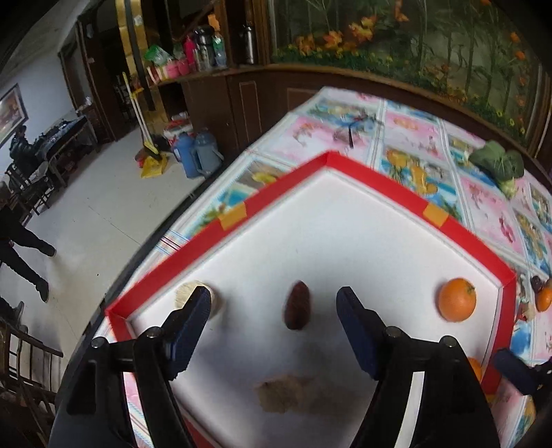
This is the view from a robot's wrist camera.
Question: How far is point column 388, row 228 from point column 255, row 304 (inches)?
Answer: It's about 5.3 inches.

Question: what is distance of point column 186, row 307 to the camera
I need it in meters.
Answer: It's roughly 0.092 meters from the lens.

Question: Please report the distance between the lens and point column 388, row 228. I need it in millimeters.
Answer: 177 millimeters or so.

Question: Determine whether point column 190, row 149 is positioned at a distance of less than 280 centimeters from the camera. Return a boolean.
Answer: True

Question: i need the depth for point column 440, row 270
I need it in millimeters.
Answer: Somewhere near 145 millimeters.

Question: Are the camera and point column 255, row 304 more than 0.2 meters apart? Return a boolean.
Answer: False

